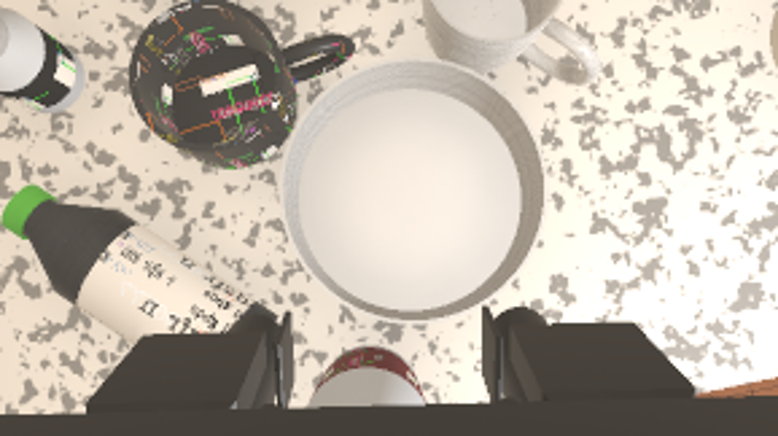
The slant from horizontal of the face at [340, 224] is 0°.
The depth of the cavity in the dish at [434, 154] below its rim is 2 in.
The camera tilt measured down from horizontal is 86°.
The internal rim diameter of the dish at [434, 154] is 6 in.
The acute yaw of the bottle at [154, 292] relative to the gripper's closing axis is 35°.
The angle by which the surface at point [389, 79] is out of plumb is 4°.
